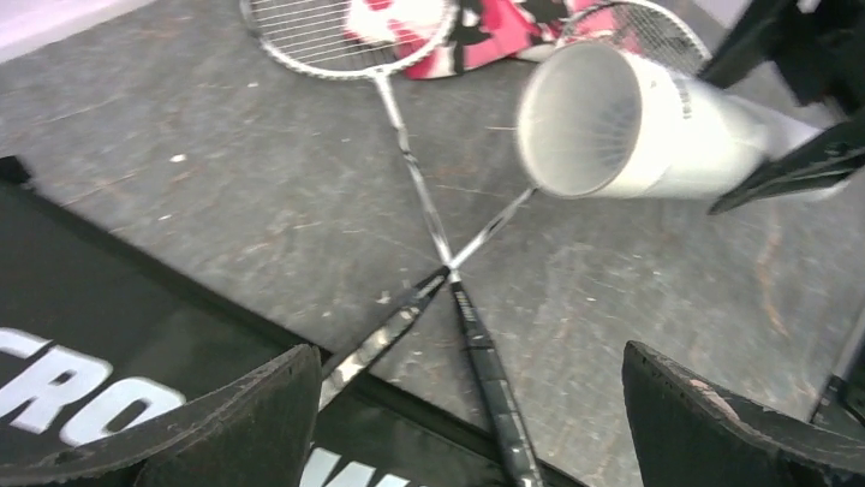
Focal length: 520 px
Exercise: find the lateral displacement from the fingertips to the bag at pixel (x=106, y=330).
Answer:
In the left-right direction, the bag at pixel (x=106, y=330) is displaced from the claw by 24.2 cm to the left.
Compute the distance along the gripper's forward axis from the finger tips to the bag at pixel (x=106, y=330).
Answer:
Moving straight along its axis, the tool tip reaches the level of the bag at pixel (x=106, y=330) after 11.7 cm.
